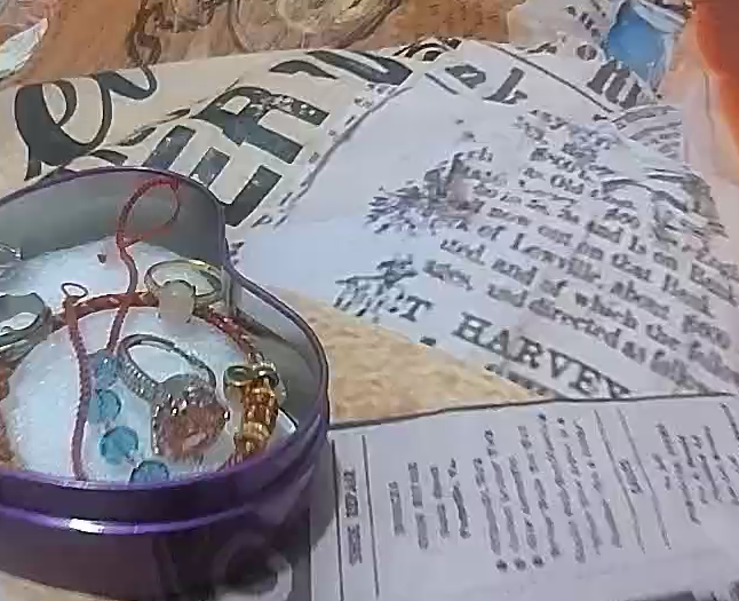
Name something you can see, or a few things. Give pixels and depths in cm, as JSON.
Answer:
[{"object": "printed cloth", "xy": [624, 504], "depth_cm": 14.5}, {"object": "purple heart-shaped tin", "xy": [165, 528], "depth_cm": 11.1}]

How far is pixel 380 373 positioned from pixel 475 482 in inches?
1.44

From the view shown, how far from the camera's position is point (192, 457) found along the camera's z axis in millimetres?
119

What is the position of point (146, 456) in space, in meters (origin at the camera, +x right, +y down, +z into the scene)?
(-0.039, 0.027, 0.119)

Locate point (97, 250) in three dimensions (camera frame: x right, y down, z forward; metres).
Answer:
(-0.065, -0.014, 0.164)

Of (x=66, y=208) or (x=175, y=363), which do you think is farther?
(x=66, y=208)

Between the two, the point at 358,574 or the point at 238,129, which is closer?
the point at 358,574

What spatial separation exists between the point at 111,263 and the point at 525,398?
0.339 feet

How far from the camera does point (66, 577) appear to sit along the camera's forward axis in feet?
0.372

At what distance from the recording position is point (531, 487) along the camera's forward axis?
14.7 cm

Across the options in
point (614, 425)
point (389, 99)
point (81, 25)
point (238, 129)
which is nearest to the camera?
point (614, 425)

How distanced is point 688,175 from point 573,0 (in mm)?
262

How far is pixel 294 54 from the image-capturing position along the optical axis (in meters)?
0.291

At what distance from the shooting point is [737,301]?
202 mm

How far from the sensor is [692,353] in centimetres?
18.5

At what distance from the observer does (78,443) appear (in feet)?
0.391

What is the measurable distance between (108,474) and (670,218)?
0.195 meters

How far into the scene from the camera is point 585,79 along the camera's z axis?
1.131 ft
